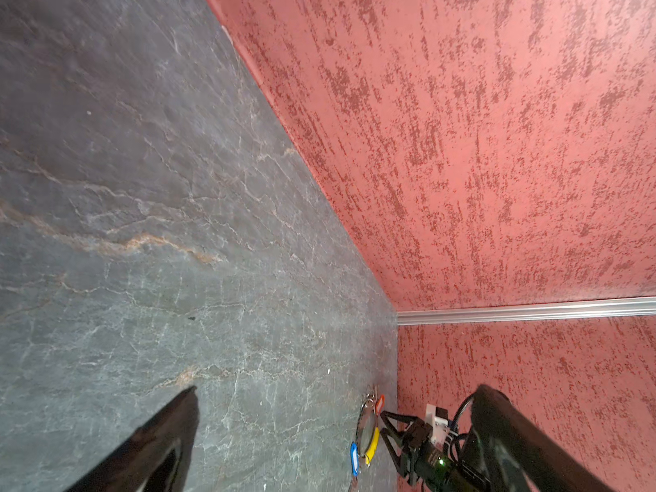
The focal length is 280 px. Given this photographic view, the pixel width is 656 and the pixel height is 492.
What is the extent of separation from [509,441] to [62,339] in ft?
0.771

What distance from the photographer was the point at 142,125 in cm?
23.7

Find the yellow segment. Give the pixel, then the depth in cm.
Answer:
[372,443], 58.2 cm

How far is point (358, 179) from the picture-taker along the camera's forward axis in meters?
0.530

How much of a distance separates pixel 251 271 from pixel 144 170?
0.145 m

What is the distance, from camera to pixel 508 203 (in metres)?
0.514

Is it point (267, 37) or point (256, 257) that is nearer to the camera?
point (256, 257)

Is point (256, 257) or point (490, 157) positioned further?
point (490, 157)

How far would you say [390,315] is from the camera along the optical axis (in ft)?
2.808

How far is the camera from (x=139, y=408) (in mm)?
208

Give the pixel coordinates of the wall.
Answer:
(542, 405)

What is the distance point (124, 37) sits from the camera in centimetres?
23.4

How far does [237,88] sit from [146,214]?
207mm

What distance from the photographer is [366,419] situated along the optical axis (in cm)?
58.0

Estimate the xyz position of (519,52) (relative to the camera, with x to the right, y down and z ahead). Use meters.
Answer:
(0.235, -0.222, 0.330)

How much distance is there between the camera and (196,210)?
27.4 cm

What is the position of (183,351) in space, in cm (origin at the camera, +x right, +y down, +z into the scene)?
(-12.4, 8.5, 24.3)

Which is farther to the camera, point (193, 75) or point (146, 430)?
point (193, 75)

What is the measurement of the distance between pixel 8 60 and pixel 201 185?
13.7cm
